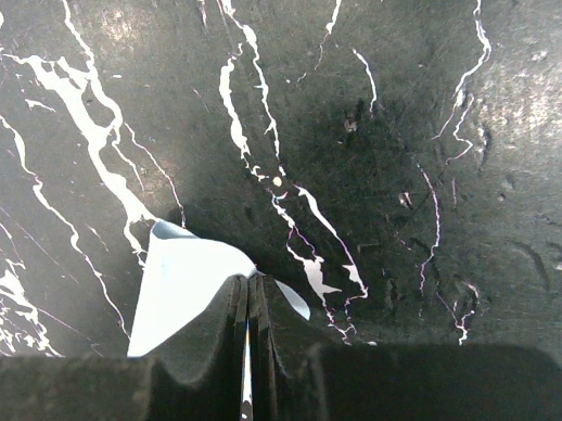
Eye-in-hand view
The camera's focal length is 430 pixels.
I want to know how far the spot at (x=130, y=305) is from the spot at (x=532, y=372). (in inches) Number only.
6.6
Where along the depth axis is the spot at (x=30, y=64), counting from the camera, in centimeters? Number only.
13.4
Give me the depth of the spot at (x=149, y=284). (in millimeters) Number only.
166
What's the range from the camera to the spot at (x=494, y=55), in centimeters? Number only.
9.9
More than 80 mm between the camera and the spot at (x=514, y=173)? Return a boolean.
True
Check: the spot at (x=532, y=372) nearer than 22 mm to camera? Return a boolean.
False
